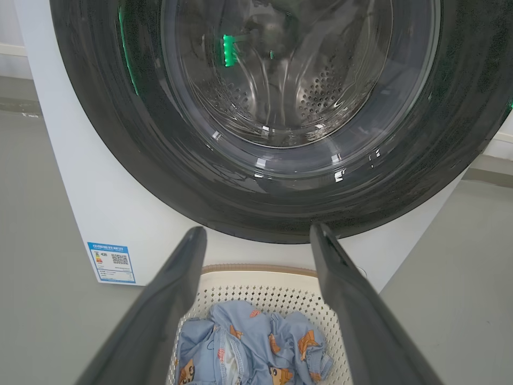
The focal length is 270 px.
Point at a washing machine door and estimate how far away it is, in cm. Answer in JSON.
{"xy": [176, 171], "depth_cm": 32.9}
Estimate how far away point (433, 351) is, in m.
0.51
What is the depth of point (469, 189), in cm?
117.0
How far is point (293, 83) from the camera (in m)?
0.35
